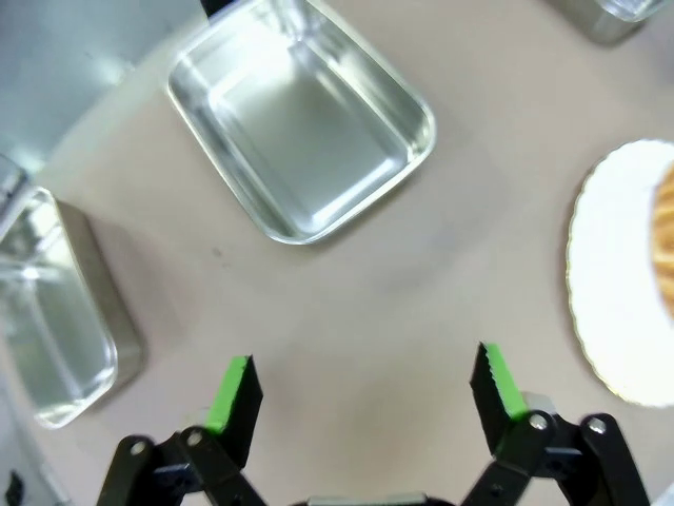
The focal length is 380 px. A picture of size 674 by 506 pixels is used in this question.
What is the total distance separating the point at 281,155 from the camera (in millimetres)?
284

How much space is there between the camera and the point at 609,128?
256 millimetres

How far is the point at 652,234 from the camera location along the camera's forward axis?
235mm

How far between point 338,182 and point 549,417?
0.22m

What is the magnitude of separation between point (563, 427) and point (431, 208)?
0.653ft

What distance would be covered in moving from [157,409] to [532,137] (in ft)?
1.24

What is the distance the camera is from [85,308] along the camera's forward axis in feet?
0.96

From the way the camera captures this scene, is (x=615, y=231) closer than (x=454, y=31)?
Yes

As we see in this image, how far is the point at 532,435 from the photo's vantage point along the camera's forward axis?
84mm

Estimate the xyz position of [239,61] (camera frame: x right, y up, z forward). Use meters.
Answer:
(-0.080, 0.162, 0.279)

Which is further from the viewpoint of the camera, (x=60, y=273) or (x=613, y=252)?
(x=60, y=273)

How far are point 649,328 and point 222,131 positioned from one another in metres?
0.38

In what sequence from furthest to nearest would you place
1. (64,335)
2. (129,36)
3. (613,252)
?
(129,36), (64,335), (613,252)

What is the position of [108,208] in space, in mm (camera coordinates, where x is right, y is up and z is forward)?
(-207, 46, 303)

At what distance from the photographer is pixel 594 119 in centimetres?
25.9

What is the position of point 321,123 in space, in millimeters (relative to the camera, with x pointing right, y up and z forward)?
(-12, 103, 281)

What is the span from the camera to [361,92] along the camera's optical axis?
27.6cm

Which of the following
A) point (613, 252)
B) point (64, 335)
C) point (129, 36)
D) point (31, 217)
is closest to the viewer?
point (613, 252)

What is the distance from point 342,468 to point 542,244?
0.741 ft

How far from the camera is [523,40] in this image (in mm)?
272

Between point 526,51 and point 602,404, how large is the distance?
11.95 inches

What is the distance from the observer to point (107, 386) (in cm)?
23.9

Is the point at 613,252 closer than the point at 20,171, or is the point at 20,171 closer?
the point at 613,252
